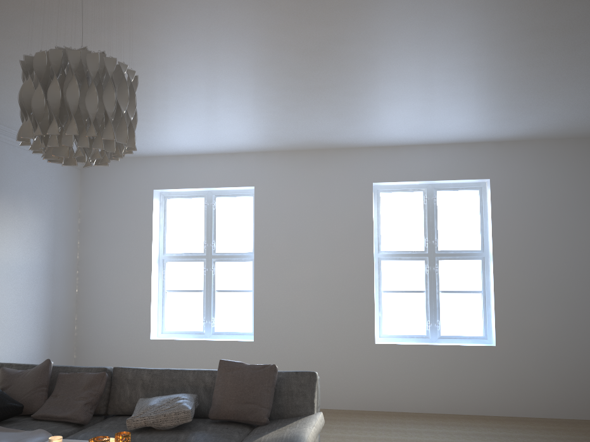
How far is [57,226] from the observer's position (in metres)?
6.17

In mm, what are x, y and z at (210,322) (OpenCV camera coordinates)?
(-970, 1163, 6410)

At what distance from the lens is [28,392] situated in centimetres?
382

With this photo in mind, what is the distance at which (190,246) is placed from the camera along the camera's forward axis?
21.6 feet

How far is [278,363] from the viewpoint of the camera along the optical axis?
6035 millimetres

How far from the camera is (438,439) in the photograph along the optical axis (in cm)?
478

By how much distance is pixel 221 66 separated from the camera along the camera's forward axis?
3.78 metres

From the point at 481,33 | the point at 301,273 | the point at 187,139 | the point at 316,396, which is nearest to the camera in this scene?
the point at 481,33

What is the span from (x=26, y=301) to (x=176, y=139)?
2234mm

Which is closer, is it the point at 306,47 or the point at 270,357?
the point at 306,47

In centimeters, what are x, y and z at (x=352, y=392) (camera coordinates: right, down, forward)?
(61, 181, 588)

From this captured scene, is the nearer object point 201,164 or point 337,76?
point 337,76

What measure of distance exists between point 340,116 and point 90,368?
2.88 meters

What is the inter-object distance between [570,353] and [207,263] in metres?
3.92

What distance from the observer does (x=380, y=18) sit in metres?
3.10

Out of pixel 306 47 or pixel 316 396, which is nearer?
pixel 306 47

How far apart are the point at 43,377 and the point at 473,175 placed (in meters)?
4.44

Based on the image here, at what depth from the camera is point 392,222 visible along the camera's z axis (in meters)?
6.24

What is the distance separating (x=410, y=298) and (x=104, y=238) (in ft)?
11.7

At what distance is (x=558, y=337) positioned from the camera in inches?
221

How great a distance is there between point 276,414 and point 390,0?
259cm

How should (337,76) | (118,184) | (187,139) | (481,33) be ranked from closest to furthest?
(481,33)
(337,76)
(187,139)
(118,184)

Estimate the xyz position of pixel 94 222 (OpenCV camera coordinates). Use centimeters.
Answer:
(-237, 2, 656)
